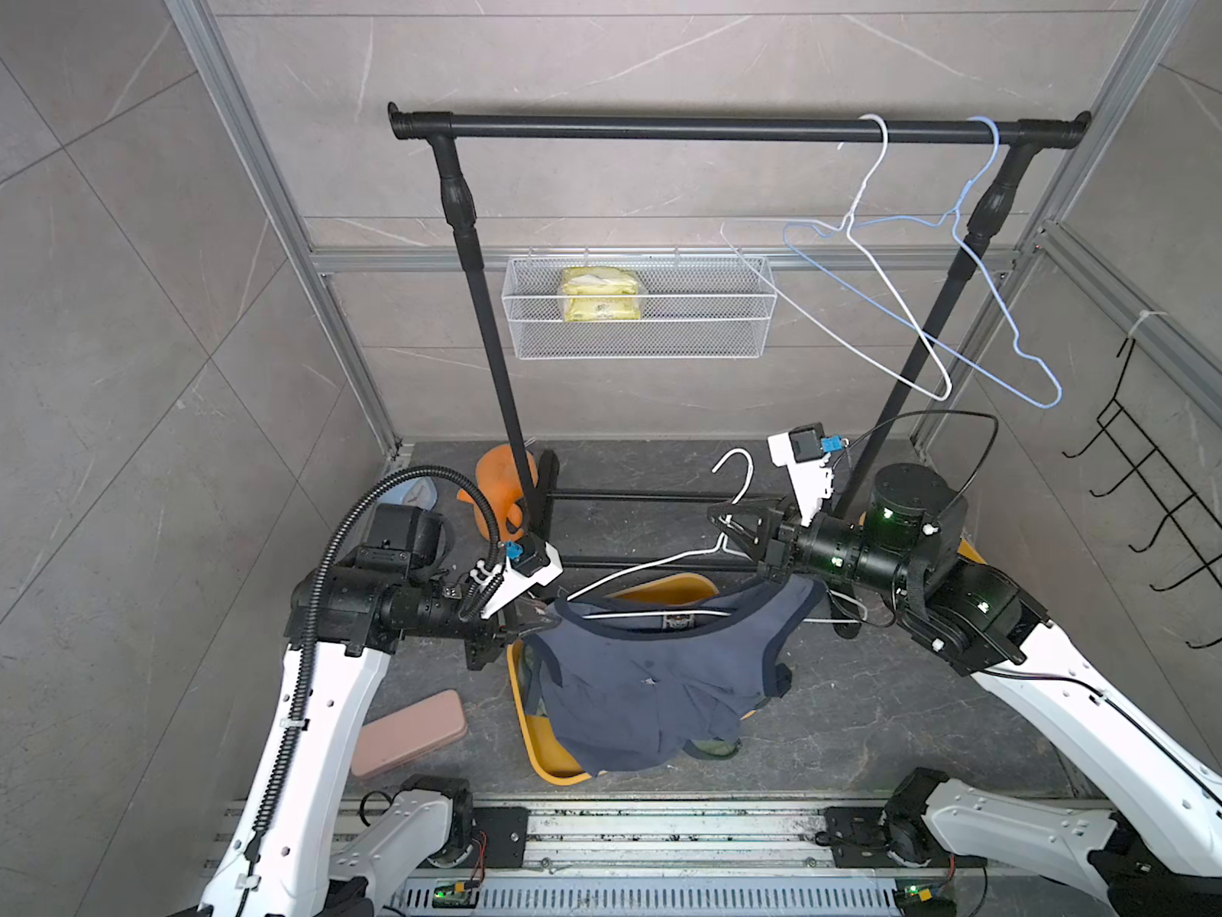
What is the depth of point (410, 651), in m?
0.931
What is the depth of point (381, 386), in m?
1.167
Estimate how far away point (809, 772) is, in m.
0.808
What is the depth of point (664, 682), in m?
0.745
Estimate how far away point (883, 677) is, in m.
0.899
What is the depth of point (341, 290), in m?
0.998
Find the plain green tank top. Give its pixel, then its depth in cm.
(716, 746), 76.5 cm
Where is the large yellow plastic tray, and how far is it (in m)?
(553, 759), 0.815 m
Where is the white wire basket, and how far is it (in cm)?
(586, 306), 87.9 cm
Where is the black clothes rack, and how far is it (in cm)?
(990, 212), 57.7 cm
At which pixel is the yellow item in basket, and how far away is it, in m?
(591, 294), 0.887 m
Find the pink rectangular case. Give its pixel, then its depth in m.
(383, 741), 0.844 m
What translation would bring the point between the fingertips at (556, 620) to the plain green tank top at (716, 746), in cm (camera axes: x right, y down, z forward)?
20.3, 20.4, 12.4
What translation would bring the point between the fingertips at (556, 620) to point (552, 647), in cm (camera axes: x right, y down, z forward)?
-0.7, 3.8, 2.2
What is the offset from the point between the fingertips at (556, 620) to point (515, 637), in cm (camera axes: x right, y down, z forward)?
-3.0, -0.3, -8.8
